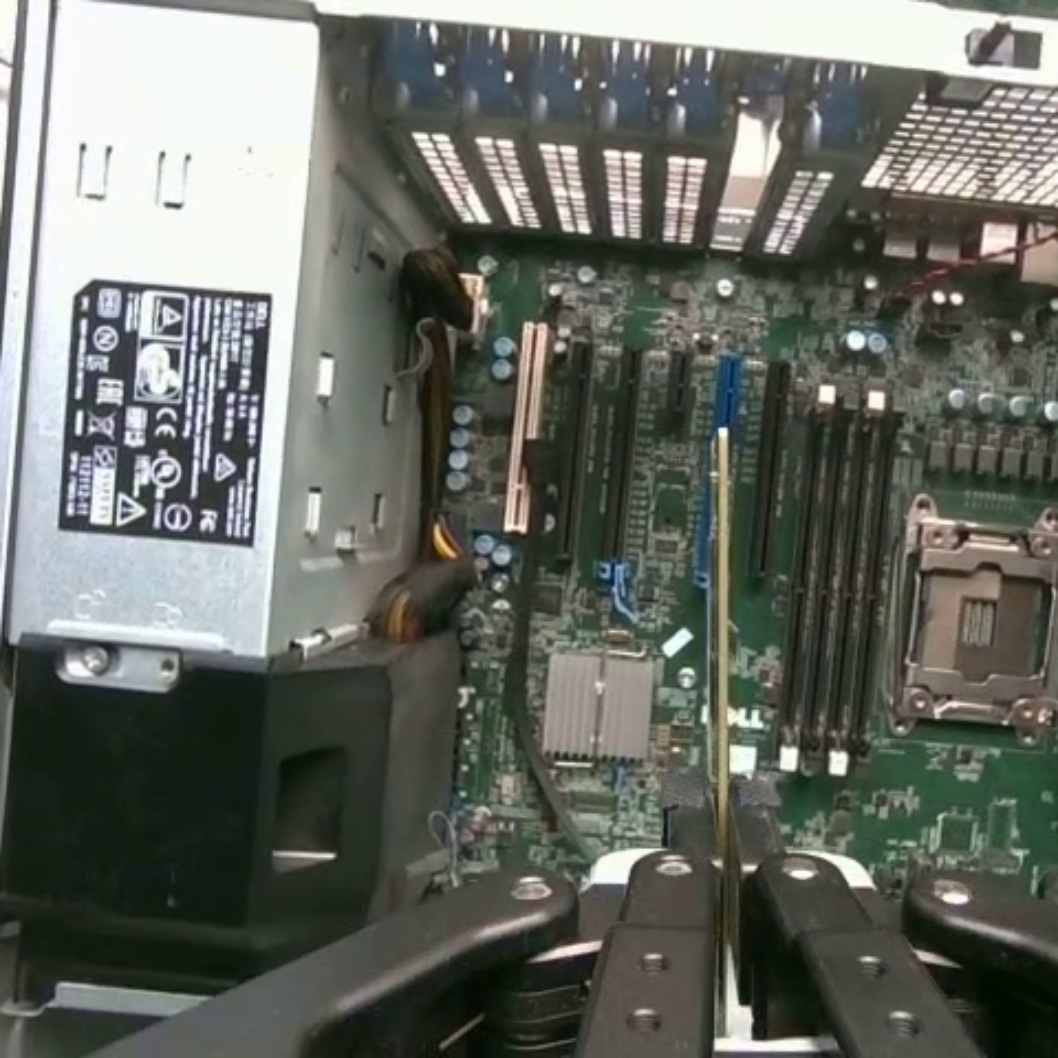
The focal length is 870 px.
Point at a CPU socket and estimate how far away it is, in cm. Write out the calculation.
Pixel: (981, 589)
Edge pixels: (973, 720), (986, 525)
Span in pixels = √((986 - 973)² + (720 - 525)²) = 195 px
Physical span ≈ 8.4 cm
Distance from the camera = focal length × physical span / span in pixels = 870 × 8.4 / 195 = 37.5 cm
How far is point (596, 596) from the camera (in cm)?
37.2
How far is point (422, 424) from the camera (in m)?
0.358
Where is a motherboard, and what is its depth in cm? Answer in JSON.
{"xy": [966, 446], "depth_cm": 36.6}
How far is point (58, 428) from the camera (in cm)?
22.1
